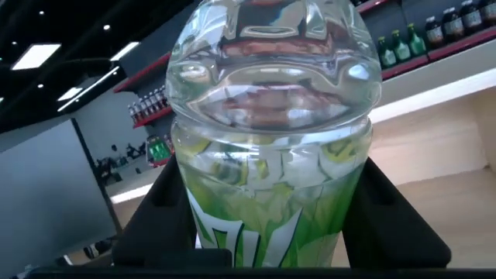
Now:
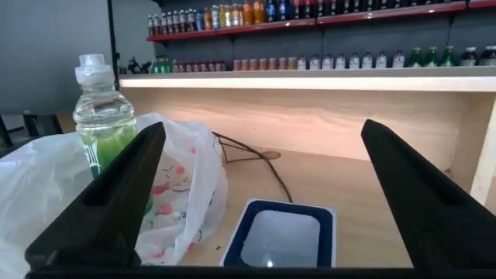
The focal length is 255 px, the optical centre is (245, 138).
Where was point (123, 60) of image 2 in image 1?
[121, 149]
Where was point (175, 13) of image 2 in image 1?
[151, 94]
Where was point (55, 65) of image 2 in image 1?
[49, 205]
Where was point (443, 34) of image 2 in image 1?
[399, 16]
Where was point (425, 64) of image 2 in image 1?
[395, 48]
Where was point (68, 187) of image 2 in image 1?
out of view
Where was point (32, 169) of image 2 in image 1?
out of view
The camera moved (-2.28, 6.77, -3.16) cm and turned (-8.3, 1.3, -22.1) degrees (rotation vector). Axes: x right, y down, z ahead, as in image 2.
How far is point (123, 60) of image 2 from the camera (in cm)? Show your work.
In image 1: (121, 149)
Lens distortion: small
Corrected for the turn = (121, 149) rotated by (8.3, -1.3, 22.1) degrees = (124, 63)
Shift in y = 63 - 60 = 3 px, too small to triangulate
Estimated depth ≈ 362.1 cm
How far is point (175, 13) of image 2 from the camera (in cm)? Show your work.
In image 1: (151, 94)
Lens distortion: small
Corrected for the turn = (151, 94) rotated by (8.3, -1.3, 22.1) degrees = (172, 19)
Shift in y = 19 - 13 = 6 px, too small to triangulate
Estimated depth ≈ 197.1 cm
